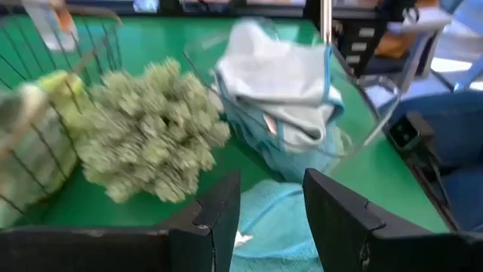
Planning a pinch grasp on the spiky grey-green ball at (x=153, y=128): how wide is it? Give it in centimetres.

Roughly 12.8 centimetres.

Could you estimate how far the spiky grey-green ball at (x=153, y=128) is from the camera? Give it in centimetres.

Depth: 20.1 centimetres.

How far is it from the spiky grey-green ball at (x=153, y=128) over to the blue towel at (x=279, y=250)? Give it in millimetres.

About 160 millimetres apart.

